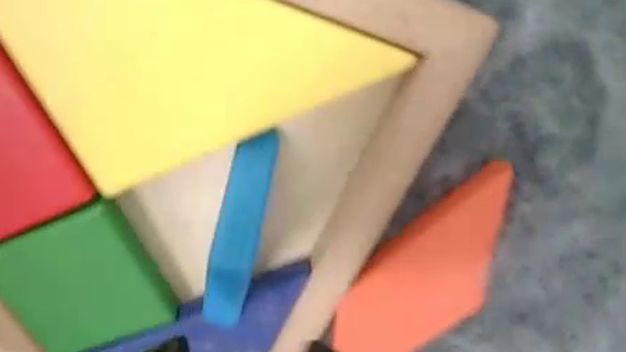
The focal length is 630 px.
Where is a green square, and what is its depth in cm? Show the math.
Pixel: (74, 276)
Edge pixels: (14, 315), (147, 255)
Size in the image = sqrt((147 - 14)^2 + (315 - 255)^2) = 146 px
Actual size: about 3.7 cm
Distance = focal length * actual size / size in the image = 630 * 3.7 / 146 = 16.0 cm
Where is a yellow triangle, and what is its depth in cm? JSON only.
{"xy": [157, 59], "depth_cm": 11.9}
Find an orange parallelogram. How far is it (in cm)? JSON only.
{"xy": [427, 267], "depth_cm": 14.7}
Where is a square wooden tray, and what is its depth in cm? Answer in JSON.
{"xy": [434, 81], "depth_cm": 12.2}
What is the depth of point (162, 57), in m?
0.12
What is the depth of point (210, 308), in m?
0.14
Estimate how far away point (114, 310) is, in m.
0.15
